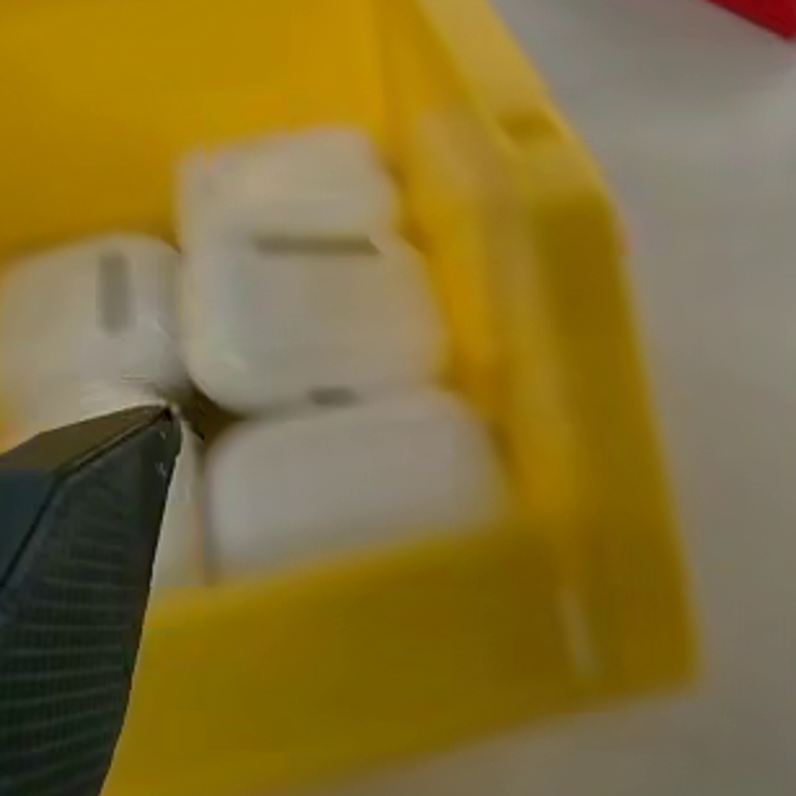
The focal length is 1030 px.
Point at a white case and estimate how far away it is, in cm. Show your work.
Position in the image: (306, 484)
Edge pixels: (207, 508), (489, 447)
Size in the image = √((489 − 207)² + (508 − 447)²) = 289 px
True size ≈ 4.9 cm
Distance from the camera = focal length × true size / size in the image = 1030 × 4.9 / 289 = 17.5 cm
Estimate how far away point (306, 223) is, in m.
0.212
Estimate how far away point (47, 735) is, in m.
0.068
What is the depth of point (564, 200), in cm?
12.5
